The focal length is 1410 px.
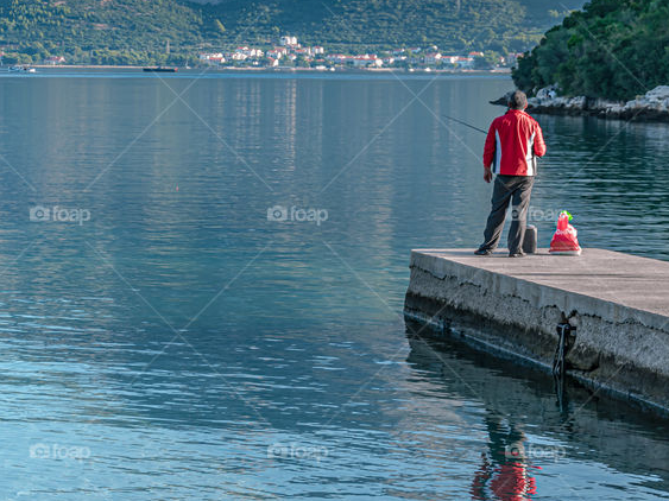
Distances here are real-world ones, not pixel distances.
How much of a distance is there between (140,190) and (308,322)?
23205 millimetres

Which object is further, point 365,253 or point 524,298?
point 365,253

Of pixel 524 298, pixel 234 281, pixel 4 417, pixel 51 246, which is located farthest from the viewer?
pixel 51 246

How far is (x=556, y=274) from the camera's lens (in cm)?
1951

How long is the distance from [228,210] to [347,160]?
912 inches

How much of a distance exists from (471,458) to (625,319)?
3.67 m

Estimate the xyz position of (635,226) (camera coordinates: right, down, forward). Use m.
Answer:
(7.54, -0.61, 35.85)

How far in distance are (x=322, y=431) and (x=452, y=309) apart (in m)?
6.65

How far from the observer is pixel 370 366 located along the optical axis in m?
18.3

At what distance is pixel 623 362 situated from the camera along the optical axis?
1667cm

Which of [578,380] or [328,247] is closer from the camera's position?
[578,380]

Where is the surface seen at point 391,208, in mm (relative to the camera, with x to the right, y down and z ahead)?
(1593, -1181, 39689)

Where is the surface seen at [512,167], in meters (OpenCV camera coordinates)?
(2.57, -1.19, 20.53)

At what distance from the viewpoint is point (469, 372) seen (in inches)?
723

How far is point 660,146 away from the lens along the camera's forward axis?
2975 inches

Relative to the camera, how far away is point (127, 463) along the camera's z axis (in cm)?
1322

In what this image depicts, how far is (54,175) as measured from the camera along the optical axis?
5016 cm

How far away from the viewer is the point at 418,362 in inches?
741

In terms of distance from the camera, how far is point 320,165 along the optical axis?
58.1 m

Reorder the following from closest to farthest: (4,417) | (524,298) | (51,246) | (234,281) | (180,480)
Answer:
1. (180,480)
2. (4,417)
3. (524,298)
4. (234,281)
5. (51,246)

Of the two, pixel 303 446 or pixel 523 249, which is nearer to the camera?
pixel 303 446

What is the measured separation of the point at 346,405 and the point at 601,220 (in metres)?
22.6

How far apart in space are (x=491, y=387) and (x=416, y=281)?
497cm
